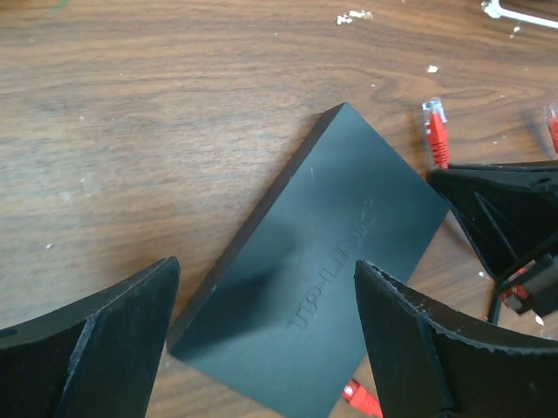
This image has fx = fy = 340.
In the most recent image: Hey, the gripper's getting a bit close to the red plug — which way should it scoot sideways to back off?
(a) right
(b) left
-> (b) left
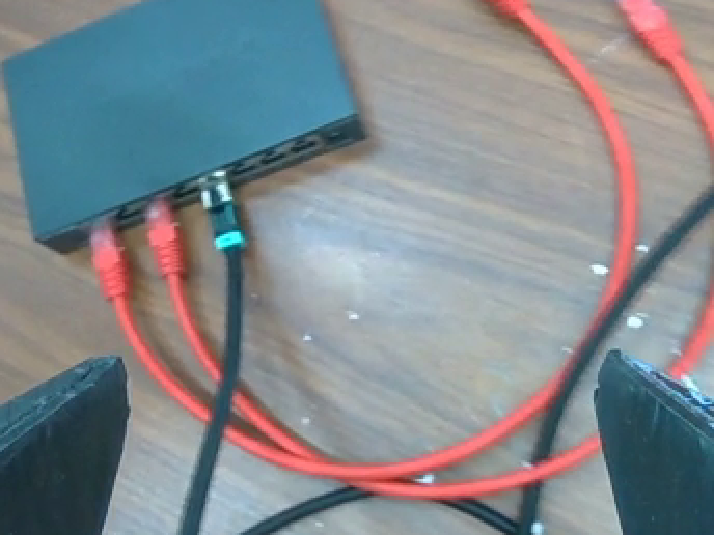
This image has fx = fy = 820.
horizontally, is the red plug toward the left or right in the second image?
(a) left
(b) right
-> (b) right
